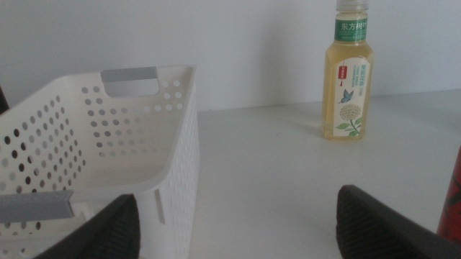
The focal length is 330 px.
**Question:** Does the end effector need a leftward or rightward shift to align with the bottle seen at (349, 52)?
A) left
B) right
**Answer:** B) right

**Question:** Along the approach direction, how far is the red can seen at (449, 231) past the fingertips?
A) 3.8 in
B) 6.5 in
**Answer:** A) 3.8 in

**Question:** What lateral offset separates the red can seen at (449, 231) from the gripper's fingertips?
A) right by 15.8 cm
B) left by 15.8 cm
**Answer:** A) right by 15.8 cm

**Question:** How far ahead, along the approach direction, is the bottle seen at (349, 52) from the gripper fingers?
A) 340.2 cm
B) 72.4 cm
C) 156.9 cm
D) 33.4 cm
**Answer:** D) 33.4 cm

